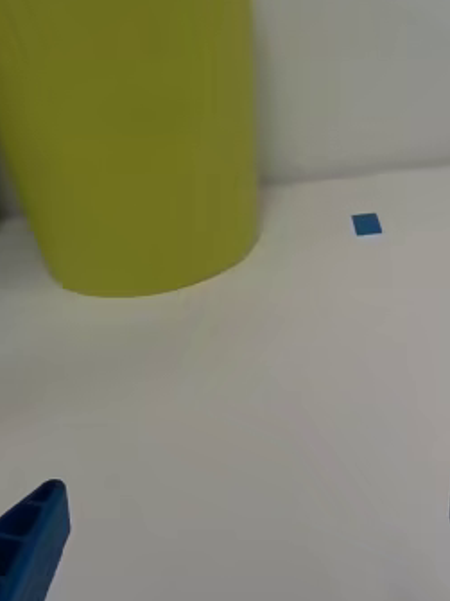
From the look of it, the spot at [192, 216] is 44.6 cm from the camera.
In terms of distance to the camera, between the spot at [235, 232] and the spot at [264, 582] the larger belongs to the spot at [235, 232].
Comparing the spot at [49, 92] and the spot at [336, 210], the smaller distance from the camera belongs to the spot at [49, 92].
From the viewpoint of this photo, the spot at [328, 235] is 50.9 cm away.
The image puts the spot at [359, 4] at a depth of 53.4 cm.
